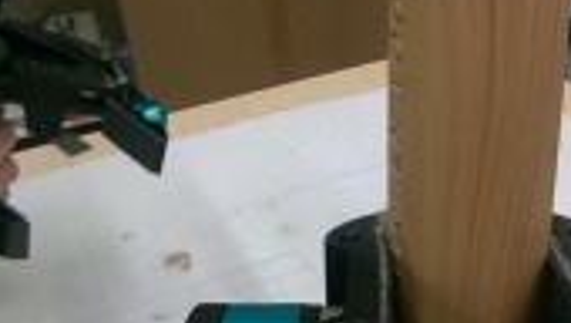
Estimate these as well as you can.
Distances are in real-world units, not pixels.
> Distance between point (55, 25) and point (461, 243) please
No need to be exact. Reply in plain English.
Close to 251 centimeters.
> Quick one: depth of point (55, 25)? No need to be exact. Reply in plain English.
The camera is 245 centimeters from point (55, 25).
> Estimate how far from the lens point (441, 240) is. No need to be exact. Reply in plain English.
Roughly 8 centimeters from the viewpoint.
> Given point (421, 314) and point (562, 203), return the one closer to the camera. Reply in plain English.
That's point (421, 314).
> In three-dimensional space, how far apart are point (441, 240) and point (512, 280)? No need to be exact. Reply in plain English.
It comes to 1 centimeter.
